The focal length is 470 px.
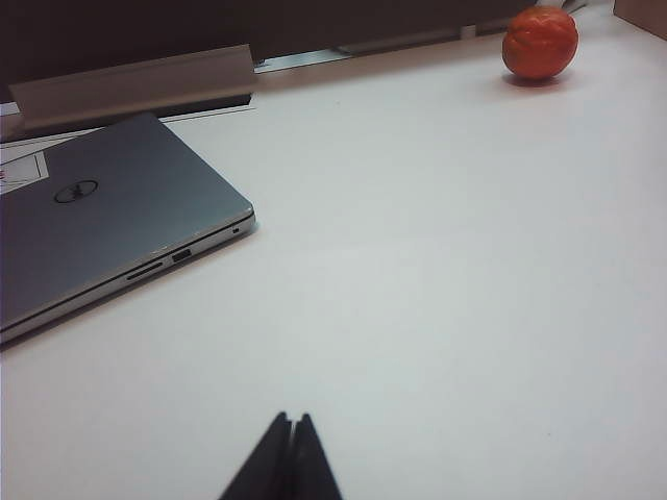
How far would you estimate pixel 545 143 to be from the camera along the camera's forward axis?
422 mm

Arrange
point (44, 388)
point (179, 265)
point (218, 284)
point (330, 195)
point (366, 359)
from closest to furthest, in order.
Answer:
1. point (366, 359)
2. point (44, 388)
3. point (218, 284)
4. point (179, 265)
5. point (330, 195)

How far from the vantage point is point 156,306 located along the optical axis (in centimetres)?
32.3

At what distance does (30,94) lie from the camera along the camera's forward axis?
27.95 inches

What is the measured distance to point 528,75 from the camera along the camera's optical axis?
52.6 centimetres

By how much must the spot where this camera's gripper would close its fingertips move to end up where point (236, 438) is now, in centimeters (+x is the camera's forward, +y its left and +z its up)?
(13.8, 4.2, -5.6)

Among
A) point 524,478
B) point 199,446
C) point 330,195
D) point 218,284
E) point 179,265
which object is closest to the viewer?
point 524,478

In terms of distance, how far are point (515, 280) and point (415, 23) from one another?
53.3 cm

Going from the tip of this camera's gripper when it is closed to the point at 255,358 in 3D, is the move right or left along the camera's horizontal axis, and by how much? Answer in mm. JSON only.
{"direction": "left", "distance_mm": 39}

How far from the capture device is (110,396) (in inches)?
10.53

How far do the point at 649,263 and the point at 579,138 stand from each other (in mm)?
174

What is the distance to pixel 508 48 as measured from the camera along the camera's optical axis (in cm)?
52.7

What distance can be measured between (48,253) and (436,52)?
0.563m

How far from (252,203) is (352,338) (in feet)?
0.625

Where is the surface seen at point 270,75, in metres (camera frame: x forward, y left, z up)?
(0.723, 0.105, 0.263)

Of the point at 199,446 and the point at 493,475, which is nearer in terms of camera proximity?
the point at 493,475

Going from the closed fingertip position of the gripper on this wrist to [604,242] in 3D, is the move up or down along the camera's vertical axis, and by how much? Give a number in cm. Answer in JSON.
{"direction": "up", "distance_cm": 4.1}

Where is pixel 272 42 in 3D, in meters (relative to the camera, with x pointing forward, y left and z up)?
(0.701, 0.099, 0.304)

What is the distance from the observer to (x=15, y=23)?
0.673 metres

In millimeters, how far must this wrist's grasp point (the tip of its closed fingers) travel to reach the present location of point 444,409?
151

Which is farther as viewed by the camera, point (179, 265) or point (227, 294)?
point (179, 265)

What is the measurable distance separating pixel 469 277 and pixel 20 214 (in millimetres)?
393

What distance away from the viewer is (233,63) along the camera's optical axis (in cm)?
68.5

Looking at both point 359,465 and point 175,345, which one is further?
point 175,345

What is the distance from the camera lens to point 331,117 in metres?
0.550

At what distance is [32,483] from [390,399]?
0.590ft

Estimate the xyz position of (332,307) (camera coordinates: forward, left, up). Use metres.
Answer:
(0.296, 0.004, -0.037)
